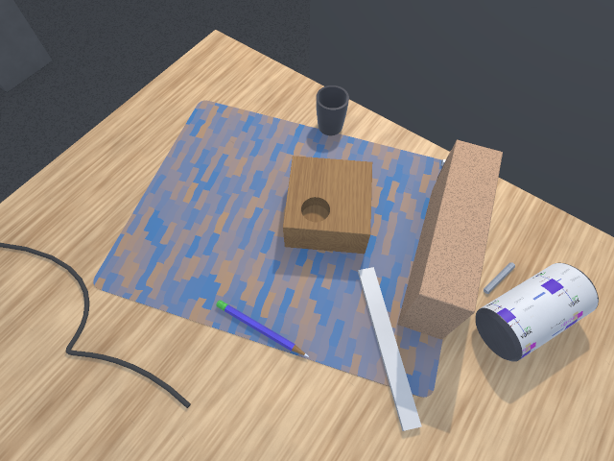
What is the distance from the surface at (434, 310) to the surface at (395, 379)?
9.9 cm
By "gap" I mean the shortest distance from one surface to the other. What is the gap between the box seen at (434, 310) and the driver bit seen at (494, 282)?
3.6 cm
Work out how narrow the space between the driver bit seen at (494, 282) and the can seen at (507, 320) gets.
2.0 cm
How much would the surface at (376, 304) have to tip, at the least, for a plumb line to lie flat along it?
90°
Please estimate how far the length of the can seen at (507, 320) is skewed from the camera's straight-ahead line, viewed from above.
60°
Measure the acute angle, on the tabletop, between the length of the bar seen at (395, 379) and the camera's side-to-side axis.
78°
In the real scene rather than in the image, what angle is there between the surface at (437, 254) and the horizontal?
0°
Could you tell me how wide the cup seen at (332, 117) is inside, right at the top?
4.1 cm
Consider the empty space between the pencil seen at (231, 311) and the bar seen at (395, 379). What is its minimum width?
8.3 cm
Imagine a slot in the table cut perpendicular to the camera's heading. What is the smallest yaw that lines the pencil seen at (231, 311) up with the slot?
30°
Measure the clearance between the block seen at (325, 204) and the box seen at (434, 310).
6.3 cm
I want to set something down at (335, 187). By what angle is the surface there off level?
0°
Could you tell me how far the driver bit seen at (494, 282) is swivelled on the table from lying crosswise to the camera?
41°
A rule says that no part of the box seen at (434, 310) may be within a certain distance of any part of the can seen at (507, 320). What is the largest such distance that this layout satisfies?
2.6 cm
